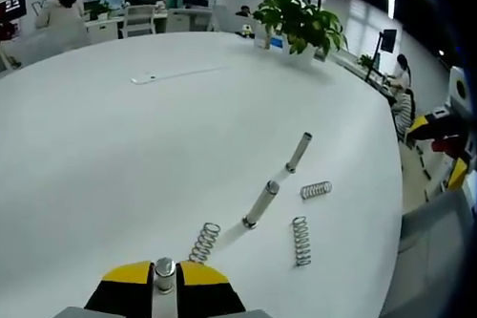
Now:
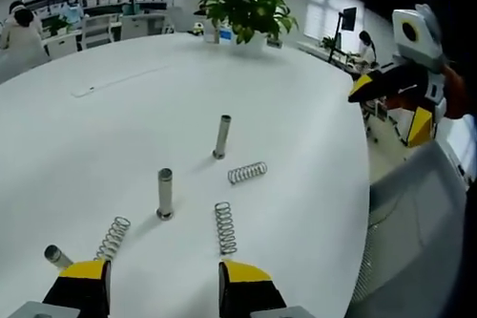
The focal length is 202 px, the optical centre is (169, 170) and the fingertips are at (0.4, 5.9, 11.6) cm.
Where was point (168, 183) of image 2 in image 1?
[272, 196]
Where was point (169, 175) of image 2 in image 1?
[275, 187]
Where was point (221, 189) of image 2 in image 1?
[295, 203]
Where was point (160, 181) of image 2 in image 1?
[267, 193]
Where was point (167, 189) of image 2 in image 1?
[268, 201]
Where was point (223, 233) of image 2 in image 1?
[300, 247]
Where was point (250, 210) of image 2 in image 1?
[318, 227]
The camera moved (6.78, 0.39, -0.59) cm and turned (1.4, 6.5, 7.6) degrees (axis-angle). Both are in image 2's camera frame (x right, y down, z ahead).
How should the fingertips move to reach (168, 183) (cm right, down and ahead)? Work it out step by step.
Same point in image 1: (272, 196)
Lens distortion: too large to triangulate
Depth ≈ 15.8 cm
Right of the camera = (x - centre x) · depth / focal length = (168 - 169) · 15.8 / 202 = -0.1 cm
Down from the camera = (y - centre y) · depth / focal length = (183 - 170) · 15.8 / 202 = 1.0 cm
From the fingertips = (right, down, depth) - fingertips = (-0.1, 1.0, 15.8) - (0.4, 5.9, 11.6) = (-0.5, -4.9, 4.2) cm
Between the fingers? no
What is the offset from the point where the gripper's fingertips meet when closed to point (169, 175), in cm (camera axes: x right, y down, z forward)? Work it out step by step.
Same point in image 1: (275, 187)
Lens distortion: too large to triangulate
Depth ≈ 15.6 cm
Right of the camera = (x - centre x) · depth / focal length = (169 - 169) · 15.6 / 202 = 0.0 cm
Down from the camera = (y - centre y) · depth / focal length = (175 - 170) · 15.6 / 202 = 0.4 cm
From the fingertips = (right, down, depth) - fingertips = (0.0, 0.4, 15.6) - (0.4, 5.9, 11.6) = (-0.4, -5.5, 4.0) cm
Between the fingers? no
